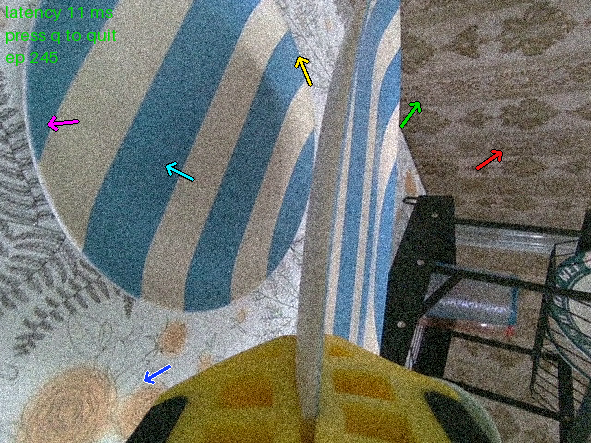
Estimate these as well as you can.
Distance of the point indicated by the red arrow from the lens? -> Approx. 58.5 centimeters.
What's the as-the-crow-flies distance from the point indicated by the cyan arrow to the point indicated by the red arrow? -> Approx. 57.1 centimeters.
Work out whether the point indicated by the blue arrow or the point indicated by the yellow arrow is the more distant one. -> The point indicated by the yellow arrow.
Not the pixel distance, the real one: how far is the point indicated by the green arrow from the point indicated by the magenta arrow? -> Approx. 49.7 centimeters.
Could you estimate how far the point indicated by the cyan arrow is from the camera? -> Approx. 18.6 centimeters.
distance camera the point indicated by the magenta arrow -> Approx. 13.4 centimeters.
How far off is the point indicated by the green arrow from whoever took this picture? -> Approx. 52.8 centimeters.
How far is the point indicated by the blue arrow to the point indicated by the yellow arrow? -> Approx. 23.6 centimeters.
